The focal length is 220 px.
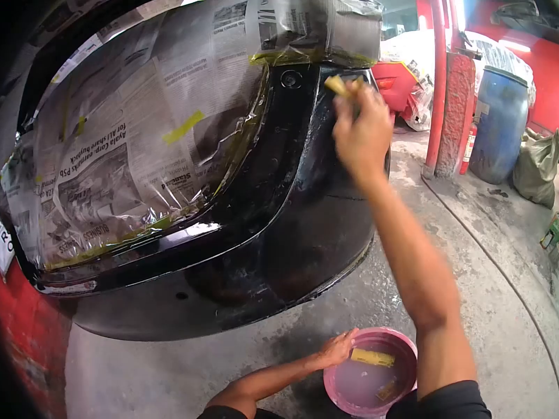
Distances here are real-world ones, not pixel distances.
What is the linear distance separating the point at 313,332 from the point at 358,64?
86.1cm

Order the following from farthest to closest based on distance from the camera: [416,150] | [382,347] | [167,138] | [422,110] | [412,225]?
[422,110]
[416,150]
[382,347]
[167,138]
[412,225]

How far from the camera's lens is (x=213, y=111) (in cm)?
29.1

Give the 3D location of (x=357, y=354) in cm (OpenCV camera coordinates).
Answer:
(22.8, 45.3, 52.5)

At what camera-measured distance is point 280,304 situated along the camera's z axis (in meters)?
0.436

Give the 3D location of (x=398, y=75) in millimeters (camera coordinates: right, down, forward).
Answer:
(1190, -1432, 1669)

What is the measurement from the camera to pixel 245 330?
815 millimetres

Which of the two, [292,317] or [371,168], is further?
[292,317]

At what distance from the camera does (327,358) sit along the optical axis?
0.435 m

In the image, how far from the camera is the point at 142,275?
0.293 m

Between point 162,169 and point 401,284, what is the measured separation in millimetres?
382

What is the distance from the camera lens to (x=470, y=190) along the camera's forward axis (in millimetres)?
1156

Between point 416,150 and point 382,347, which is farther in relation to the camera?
point 416,150

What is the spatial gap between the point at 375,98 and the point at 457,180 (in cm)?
164.7

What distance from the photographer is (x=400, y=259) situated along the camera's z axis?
0.747 feet

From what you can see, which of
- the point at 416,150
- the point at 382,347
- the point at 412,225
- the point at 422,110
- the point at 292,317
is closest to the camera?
the point at 412,225

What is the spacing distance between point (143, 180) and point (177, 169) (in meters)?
0.063

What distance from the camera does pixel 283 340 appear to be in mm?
739

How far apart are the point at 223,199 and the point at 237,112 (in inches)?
5.39

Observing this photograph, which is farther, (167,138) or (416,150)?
(416,150)

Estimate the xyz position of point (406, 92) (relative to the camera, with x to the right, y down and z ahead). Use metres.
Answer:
(1.335, -1.307, 1.792)

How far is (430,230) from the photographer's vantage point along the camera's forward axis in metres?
1.050

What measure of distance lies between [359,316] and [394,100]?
2.096 meters
